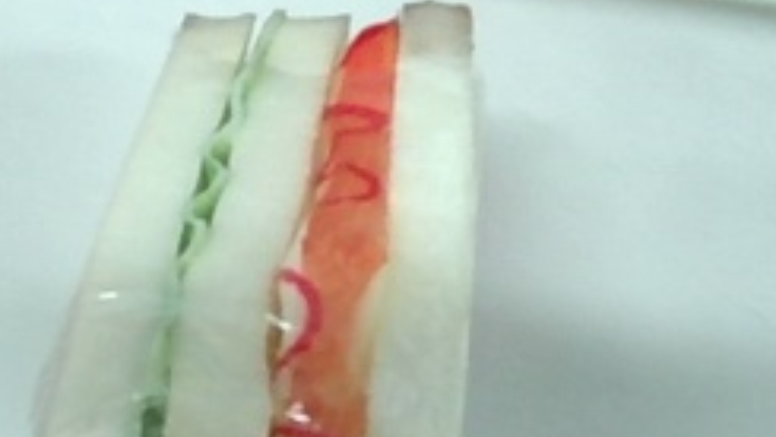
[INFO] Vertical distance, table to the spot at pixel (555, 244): 0 centimeters
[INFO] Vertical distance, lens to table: 28 centimeters
